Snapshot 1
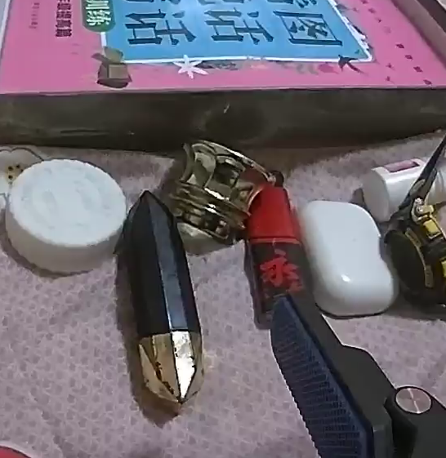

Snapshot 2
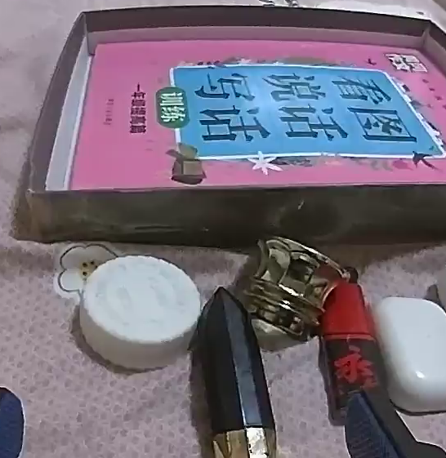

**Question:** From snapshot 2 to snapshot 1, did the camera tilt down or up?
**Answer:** down

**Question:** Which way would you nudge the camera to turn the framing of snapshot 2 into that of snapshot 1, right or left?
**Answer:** right

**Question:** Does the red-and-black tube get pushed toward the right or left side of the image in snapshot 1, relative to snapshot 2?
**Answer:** left

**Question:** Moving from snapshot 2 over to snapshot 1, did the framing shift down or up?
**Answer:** down

